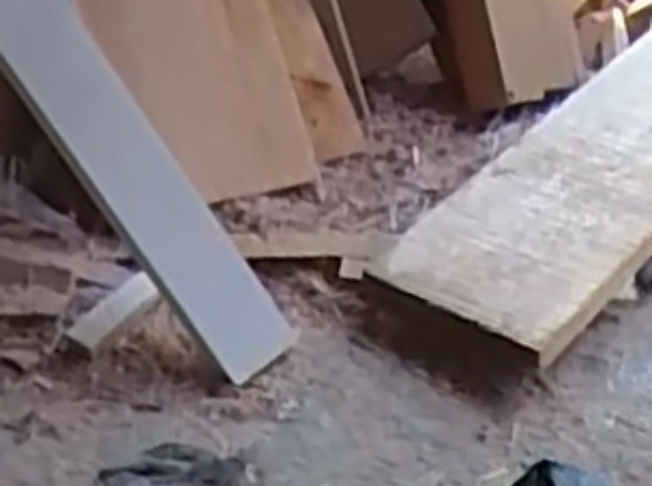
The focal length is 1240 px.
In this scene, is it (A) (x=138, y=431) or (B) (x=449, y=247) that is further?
(B) (x=449, y=247)

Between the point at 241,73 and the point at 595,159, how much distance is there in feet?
1.04

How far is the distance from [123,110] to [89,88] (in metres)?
0.03

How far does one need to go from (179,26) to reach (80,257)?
227 millimetres

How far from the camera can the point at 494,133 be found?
1152mm

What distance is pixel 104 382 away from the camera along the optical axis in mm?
910

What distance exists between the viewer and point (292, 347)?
927mm

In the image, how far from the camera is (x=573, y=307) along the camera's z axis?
897 millimetres

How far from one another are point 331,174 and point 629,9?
42.6 centimetres

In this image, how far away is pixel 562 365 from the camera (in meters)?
0.91

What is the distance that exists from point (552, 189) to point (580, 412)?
0.22 m

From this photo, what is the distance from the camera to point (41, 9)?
34.61 inches

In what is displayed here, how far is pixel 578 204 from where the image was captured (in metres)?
1.00

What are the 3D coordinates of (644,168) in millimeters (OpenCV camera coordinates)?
(271, -64, 1042)

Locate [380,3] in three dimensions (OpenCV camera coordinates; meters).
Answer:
(0.055, -0.235, 1.231)

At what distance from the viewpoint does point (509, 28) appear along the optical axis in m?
1.24

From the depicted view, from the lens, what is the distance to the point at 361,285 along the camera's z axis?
0.97m

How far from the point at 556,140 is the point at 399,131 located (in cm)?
15.9

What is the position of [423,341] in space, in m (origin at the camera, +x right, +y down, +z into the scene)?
(0.073, 0.074, 0.929)
